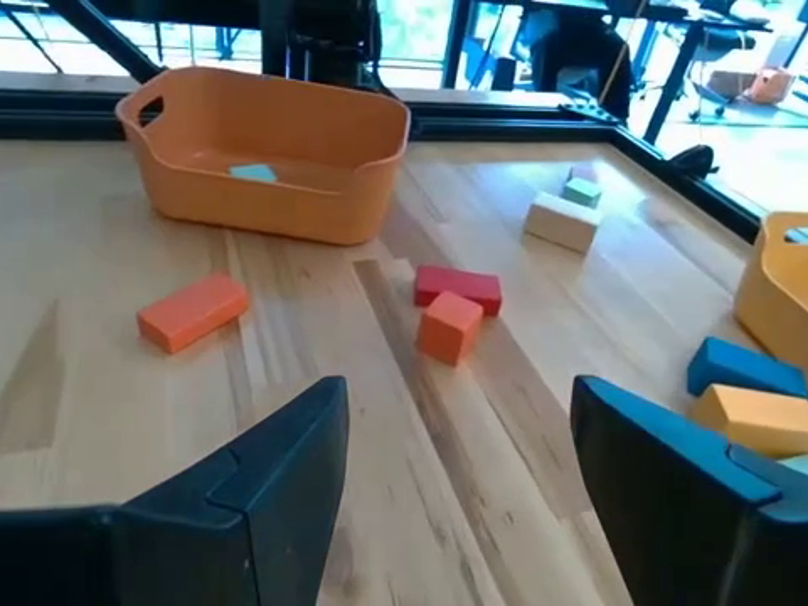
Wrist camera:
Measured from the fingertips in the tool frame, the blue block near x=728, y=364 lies 184 mm right, 99 mm down and 210 mm forward.
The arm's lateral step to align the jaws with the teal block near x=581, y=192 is 144 mm right.
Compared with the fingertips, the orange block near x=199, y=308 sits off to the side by 139 mm left.
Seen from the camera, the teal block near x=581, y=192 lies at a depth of 509 mm.
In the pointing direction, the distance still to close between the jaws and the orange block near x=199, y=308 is 208 mm.
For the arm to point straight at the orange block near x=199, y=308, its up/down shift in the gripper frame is 62 mm down.
